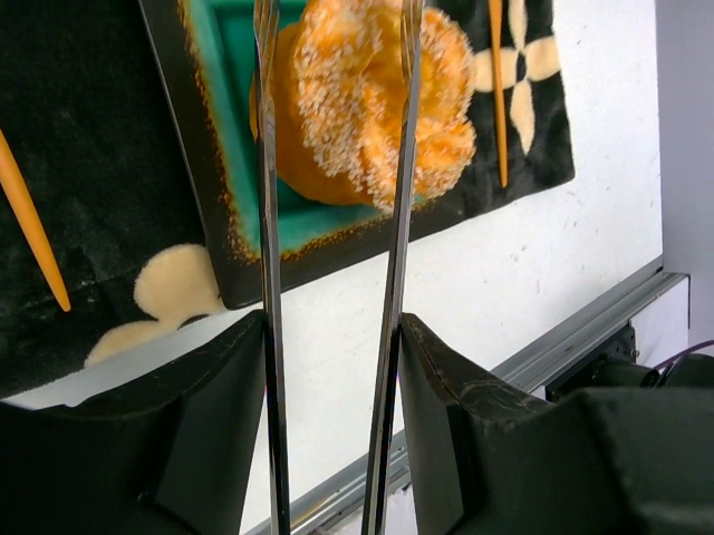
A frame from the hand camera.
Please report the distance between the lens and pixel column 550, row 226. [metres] 0.470 m
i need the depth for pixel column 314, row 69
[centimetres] 19.8 cm
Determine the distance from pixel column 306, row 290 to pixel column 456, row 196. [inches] 5.6 in
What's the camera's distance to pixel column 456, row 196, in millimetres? 348 mm
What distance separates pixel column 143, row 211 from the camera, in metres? 0.232 m
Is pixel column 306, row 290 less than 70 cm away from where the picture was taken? Yep
